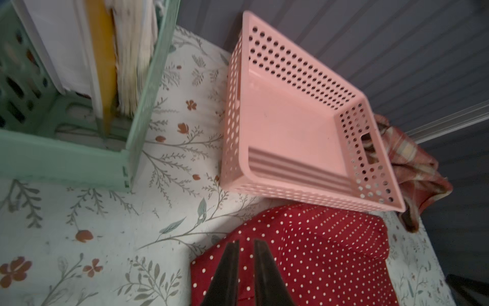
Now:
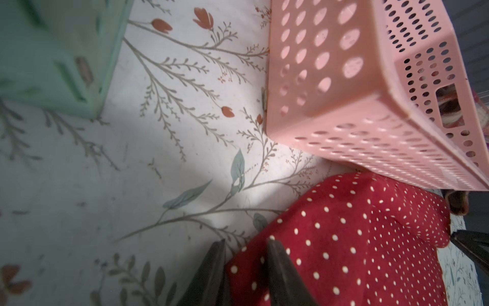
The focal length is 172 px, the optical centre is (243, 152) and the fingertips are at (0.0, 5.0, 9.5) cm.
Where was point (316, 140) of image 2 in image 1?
[246, 189]
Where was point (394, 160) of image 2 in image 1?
[302, 195]
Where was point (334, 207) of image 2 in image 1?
[259, 228]
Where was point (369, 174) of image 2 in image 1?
[293, 205]
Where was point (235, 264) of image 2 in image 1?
[195, 260]
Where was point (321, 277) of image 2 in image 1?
[247, 269]
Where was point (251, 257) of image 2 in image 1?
[204, 257]
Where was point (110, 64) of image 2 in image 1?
[136, 165]
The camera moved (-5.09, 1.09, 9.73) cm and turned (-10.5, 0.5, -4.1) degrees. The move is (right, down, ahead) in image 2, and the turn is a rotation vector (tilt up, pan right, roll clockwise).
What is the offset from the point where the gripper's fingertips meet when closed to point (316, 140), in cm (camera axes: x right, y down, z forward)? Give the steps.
Match in image 1: (246, 189)
Lens distortion: small
Without the rotation = (246, 189) rotated by (10.5, -0.5, 4.1) degrees = (243, 157)
Shift in x = 243 − 316 = -73 px
Pixels from centre = 243 − 243 = 0 px
Depth = (focal length × move right − pixels from centre × move ahead) ÷ shift = (172 × (-5.09) − 0 × 9.73) ÷ (-73) = (-875.48 − 0) ÷ (-73) = -875.48 ÷ (-73) = 12.0 cm
Right of the camera = (x − centre x) × depth ÷ focal length = (316 − 243) × 12.0 ÷ 172 = 5.1 cm
Down from the camera = (y − centre y) × depth ÷ focal length = (140 − 152) × 12.0 ÷ 172 = -0.8 cm
From the fingertips = (right, down, depth) − fingertips = (5.1, -0.8, 12.0) − (0.0, 5.0, 9.5) = (5.1, -5.8, 2.5) cm
Would closing now pinch that exact spot? no
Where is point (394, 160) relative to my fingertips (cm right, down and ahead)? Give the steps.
Match in image 1: (302, 195)
Lens distortion: small
Without the rotation = (302, 195) rotated by (10.5, -0.5, 4.1) degrees = (297, 166)
Shift in x = 297 − 394 = -97 px
Pixels from centre = 297 − 243 = 54 px
Depth = (focal length × move right − pixels from centre × move ahead) ÷ shift = (172 × (-5.09) − 54 × 9.73) ÷ (-97) = (-875.48 − 525.42) ÷ (-97) = -1400.9 ÷ (-97) = 14.4 cm
Right of the camera = (x − centre x) × depth ÷ focal length = (394 − 243) × 14.4 ÷ 172 = 12.6 cm
Down from the camera = (y − centre y) × depth ÷ focal length = (160 − 152) × 14.4 ÷ 172 = 0.7 cm
From the fingertips = (right, down, depth) − fingertips = (12.6, 0.7, 14.4) − (0.0, 5.0, 9.5) = (12.6, -4.3, 4.9) cm
Would closing now pinch that exact spot? no
